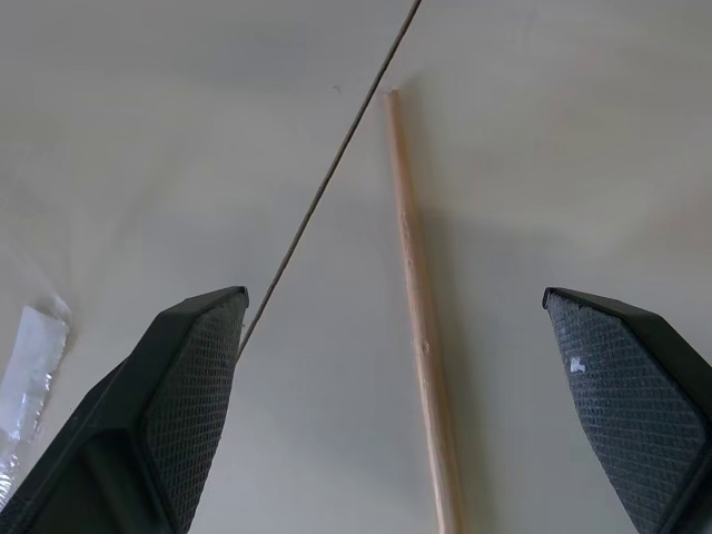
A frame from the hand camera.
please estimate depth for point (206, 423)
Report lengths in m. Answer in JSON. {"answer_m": 0.076}
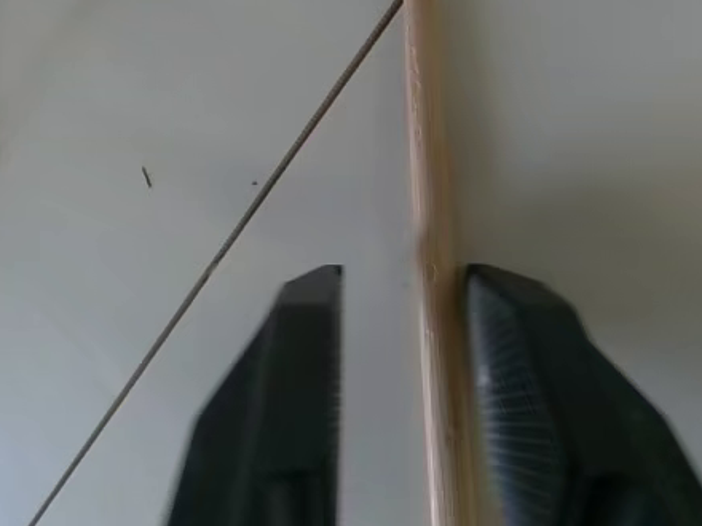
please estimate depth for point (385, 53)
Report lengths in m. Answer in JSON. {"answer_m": 0.110}
